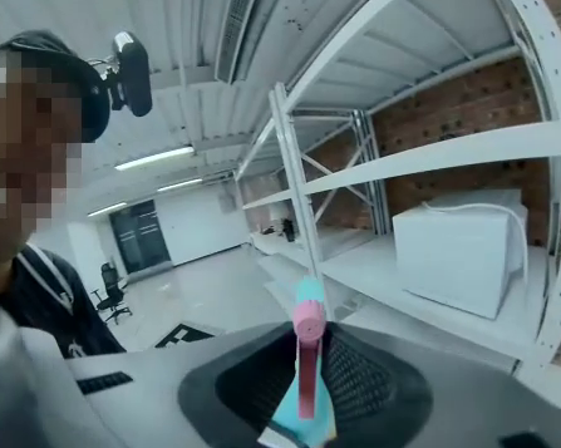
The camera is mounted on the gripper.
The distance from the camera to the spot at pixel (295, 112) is 104.0 centimetres.
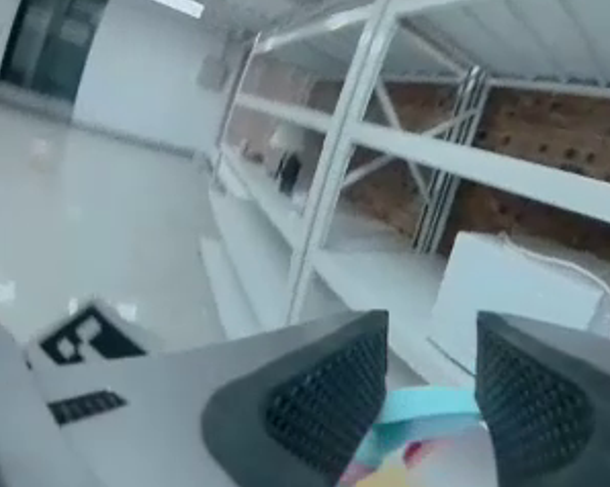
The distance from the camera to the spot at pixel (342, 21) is 108.0 centimetres.
